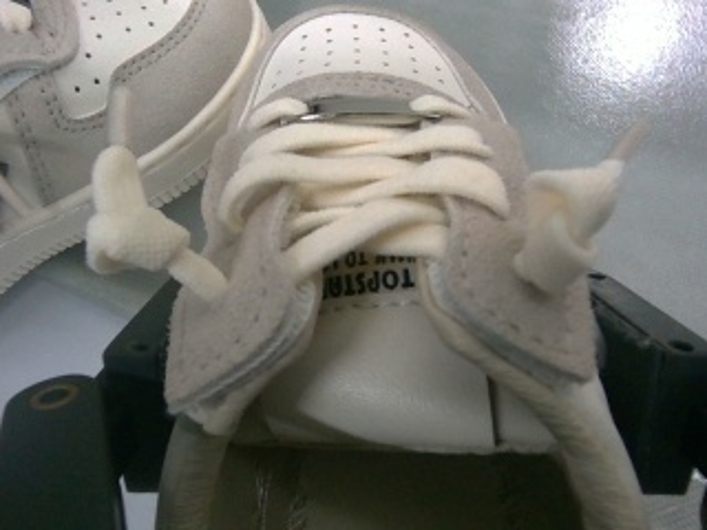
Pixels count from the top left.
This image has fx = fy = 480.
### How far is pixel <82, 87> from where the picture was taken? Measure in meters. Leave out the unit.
0.108

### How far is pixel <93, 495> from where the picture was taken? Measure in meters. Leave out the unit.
0.048

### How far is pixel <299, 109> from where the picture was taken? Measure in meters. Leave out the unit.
0.074

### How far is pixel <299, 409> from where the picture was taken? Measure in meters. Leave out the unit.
0.061

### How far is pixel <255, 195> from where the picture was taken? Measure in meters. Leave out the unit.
0.063

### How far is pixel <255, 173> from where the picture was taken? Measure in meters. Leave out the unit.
0.062

